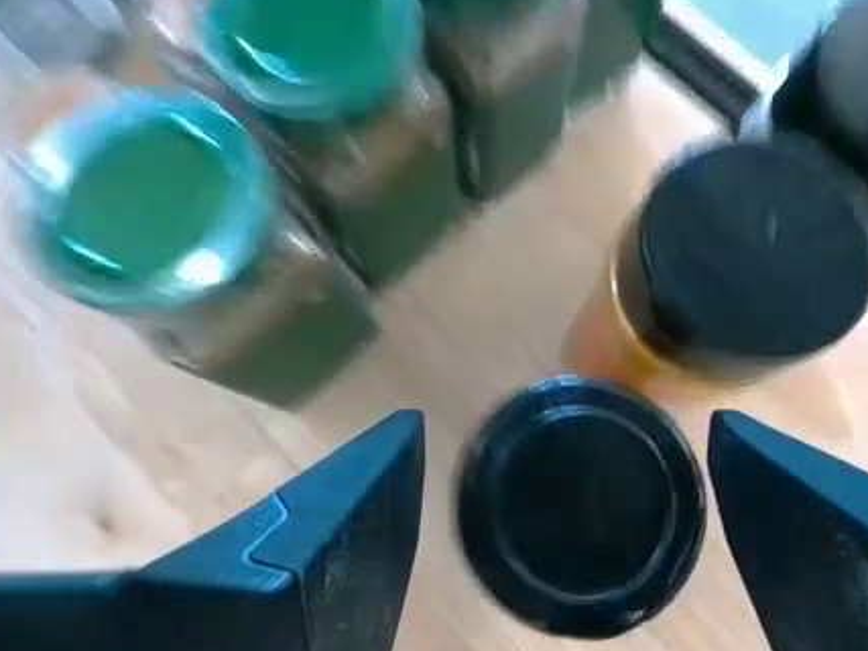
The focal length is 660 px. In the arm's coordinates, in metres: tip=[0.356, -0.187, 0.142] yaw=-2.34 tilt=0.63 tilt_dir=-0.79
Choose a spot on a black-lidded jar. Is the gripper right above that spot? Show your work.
Black-lidded jar: pixel (582, 503)
Going straight down, the gripper lands at: (566, 438)
Error right in the image ≈ 0.002 m
Error up in the image ≈ -0.011 m
Image right, in the arm's axes = (cos(yaw), sin(yaw)) = (cos(-2.34), sin(-2.34)) = (-0.696, -0.718)
Image up, in the arm's axes = (-sin(yaw), cos(yaw)) = (0.718, -0.696)
Move = error right × image right + error up × image up = 0.002 × (-0.696, -0.718) + (-0.011) × (0.718, -0.696) = (-0.009, 0.006) m
New position = tip + move = (0.356, -0.187) + (-0.009, 0.006) = (0.347, -0.181) m
Length of the move = √((-0.009)² + 0.006²) = 0.011 m
Lined up (within 0.02 m)? 0.011 < 0.02, so yes
